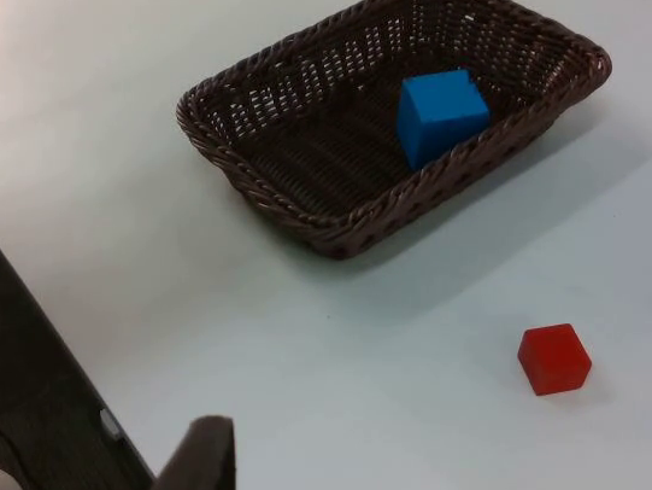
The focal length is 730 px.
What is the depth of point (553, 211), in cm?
54.1
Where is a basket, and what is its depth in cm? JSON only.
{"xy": [197, 120], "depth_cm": 53.2}
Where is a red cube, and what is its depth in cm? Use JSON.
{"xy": [554, 359], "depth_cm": 42.7}
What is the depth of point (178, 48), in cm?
71.7
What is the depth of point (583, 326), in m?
0.472
